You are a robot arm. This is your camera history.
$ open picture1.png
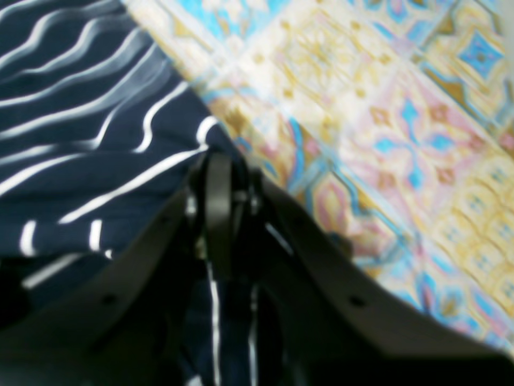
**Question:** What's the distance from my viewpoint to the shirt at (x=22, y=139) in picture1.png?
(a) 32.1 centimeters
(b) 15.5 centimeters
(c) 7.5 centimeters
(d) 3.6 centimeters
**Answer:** b

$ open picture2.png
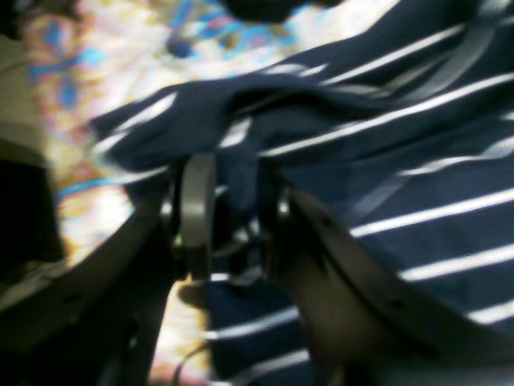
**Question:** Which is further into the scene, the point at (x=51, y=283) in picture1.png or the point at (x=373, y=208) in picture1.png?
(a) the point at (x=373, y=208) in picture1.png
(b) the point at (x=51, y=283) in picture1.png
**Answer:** a

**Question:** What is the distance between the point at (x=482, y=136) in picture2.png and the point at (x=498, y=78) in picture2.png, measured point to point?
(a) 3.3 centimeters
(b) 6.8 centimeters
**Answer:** a

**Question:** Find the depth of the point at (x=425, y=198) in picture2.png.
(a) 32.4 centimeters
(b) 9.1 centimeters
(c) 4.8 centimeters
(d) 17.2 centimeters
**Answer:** d

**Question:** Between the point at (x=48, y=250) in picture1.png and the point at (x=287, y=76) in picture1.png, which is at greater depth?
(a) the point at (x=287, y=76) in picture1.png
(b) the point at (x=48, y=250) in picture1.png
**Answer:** a

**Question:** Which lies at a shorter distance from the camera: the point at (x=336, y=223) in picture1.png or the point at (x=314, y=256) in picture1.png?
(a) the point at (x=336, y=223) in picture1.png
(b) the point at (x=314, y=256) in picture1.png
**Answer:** b

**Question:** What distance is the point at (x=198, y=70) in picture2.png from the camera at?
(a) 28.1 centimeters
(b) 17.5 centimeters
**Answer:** b

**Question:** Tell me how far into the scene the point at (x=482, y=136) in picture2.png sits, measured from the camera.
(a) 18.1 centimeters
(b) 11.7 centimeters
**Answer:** a

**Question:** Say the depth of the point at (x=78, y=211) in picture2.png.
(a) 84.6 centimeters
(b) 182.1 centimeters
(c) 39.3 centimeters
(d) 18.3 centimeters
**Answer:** d

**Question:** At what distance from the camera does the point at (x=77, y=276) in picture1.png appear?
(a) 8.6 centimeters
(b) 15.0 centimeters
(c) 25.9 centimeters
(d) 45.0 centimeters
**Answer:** b

